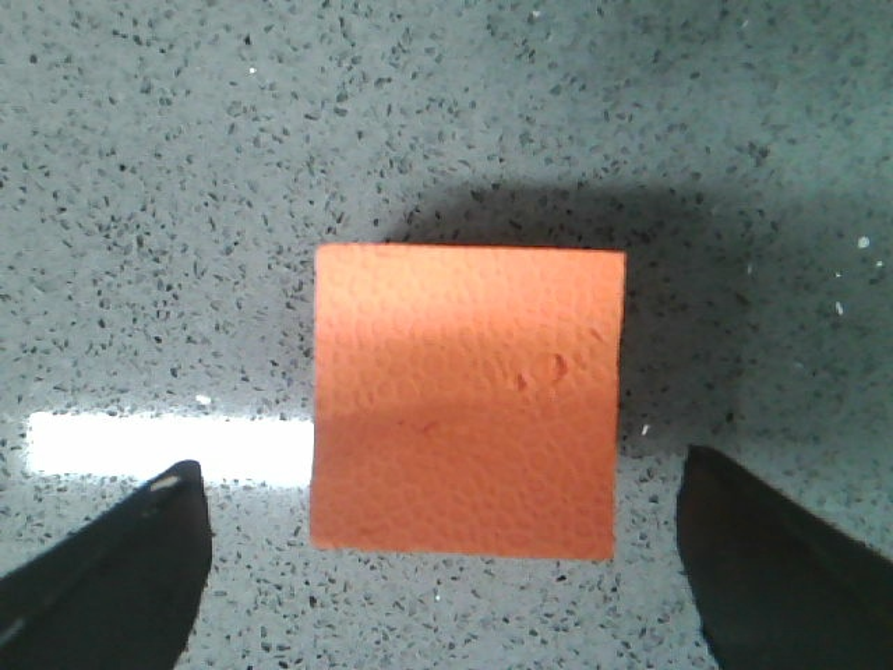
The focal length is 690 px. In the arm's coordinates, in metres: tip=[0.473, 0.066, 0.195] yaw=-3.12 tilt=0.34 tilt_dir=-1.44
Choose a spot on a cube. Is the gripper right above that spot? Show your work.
Cube: at (469, 398)
Going straight down, the gripper lands at: (462, 481)
Gap right in the image ≈ 0.001 m
Gap up in the image ≈ 0.016 m
Image right, in the arm's axes = (cos(yaw), sin(yaw)) = (cos(-3.12), sin(-3.12)) = (-1.000, -0.022)
Image up, in the arm's axes = (-sin(yaw), cos(yaw)) = (0.022, -1.000)
Move = gap right × image right + gap up × image up = 0.001 × (-1.000, -0.022) + 0.016 × (0.022, -1.000) = (-0.001, -0.016) m
Target = tip + move = (0.473, 0.066) + (-0.001, -0.016) = (0.472, 0.050) m
Length of the move = √((-0.001)² + (-0.016)²) = 0.016 m
Lined up (within 0.02 m)? 0.016 < 0.02, so yes
